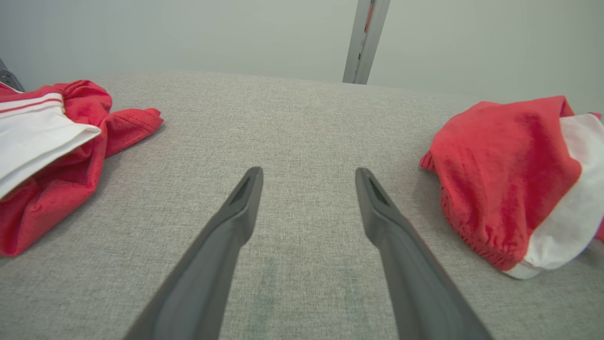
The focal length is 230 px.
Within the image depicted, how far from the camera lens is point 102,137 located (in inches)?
6.97

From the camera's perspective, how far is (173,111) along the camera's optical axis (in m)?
0.26

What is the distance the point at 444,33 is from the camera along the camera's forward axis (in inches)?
23.11

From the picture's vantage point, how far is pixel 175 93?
291 millimetres

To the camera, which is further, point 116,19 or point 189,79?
point 116,19

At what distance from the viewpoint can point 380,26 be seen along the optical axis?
1.889ft

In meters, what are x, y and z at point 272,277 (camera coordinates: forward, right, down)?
(0.141, -0.018, 0.070)

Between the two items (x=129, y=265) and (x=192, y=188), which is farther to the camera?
(x=192, y=188)

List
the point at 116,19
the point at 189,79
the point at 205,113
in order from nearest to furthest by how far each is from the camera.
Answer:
the point at 205,113 → the point at 189,79 → the point at 116,19

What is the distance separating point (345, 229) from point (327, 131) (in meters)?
0.12

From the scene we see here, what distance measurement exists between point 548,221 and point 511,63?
75.3cm

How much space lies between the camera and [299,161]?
21.2 cm

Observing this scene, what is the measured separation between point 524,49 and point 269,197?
854mm

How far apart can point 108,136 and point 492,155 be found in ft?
0.94

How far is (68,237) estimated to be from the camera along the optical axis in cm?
14.5

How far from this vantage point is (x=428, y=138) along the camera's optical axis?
259 millimetres

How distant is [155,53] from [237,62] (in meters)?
0.21

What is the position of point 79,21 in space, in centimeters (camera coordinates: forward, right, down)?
(53.2, -54.8, -35.2)

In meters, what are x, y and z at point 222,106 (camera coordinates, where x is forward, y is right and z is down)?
(0.272, -0.093, -0.067)

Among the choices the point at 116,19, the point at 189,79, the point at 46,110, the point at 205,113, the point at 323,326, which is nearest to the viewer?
the point at 323,326

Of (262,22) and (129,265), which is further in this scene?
(262,22)

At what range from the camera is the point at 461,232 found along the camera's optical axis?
15.9 cm

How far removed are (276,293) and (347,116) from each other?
208 mm
